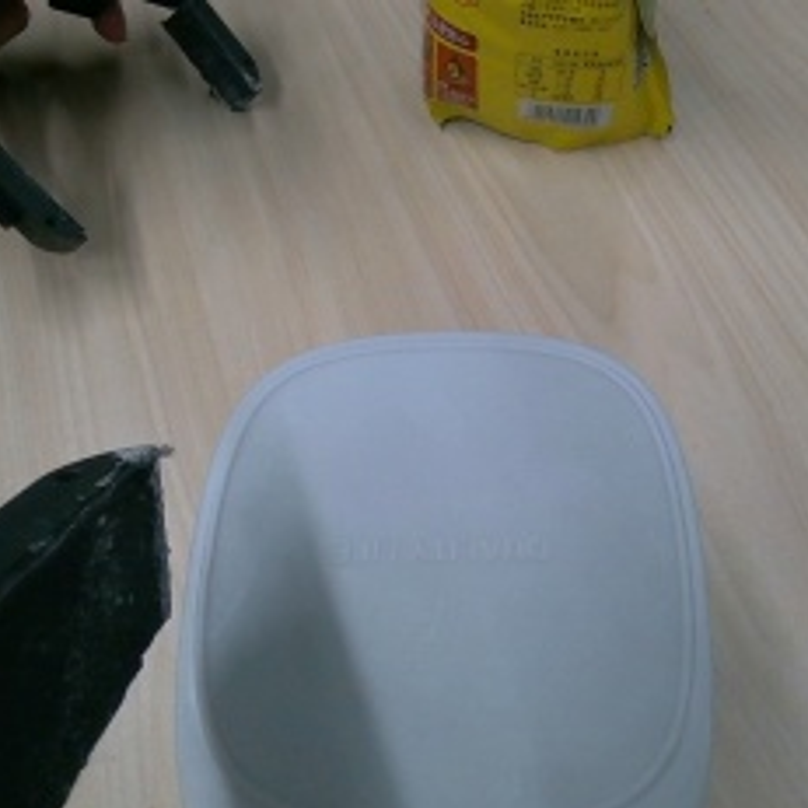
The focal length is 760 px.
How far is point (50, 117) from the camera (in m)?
0.321
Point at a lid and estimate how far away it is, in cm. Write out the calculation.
Location: (445, 680)
Opposite edges: (190, 587), (701, 587)
Span in pixels = 701 - 190 = 511 px
Real span ≈ 8.1 cm
Distance from the camera = focal length * real span / span in pixels = 760 * 8.1 / 511 = 12.0 cm
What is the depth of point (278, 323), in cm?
26.6
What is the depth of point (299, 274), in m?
0.276
